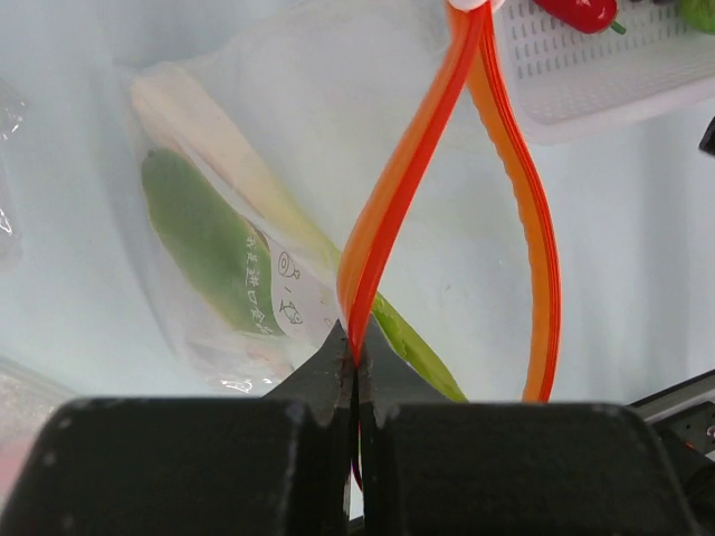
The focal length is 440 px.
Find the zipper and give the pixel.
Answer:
(408, 168)

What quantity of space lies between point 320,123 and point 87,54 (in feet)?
0.520

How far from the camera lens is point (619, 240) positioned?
0.438 meters

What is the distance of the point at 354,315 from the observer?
12.4 centimetres

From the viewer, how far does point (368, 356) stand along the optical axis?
0.344ft

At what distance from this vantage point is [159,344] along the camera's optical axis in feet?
1.112

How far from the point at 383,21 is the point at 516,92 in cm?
12.5

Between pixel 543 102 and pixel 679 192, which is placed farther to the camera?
pixel 679 192

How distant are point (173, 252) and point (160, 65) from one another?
5.13 inches

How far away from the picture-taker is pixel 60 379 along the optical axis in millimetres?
326

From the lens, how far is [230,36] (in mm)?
303

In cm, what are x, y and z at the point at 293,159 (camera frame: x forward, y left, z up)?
(33.3, 5.1, 8.1)

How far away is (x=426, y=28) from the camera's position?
338 mm

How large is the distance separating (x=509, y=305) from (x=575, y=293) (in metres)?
0.077

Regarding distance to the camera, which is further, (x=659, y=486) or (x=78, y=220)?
(x=78, y=220)

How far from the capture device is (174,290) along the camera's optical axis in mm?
332

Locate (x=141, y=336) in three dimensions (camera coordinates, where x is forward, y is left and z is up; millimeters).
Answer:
(334, 169, -55)

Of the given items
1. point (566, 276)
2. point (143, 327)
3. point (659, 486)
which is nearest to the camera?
point (659, 486)
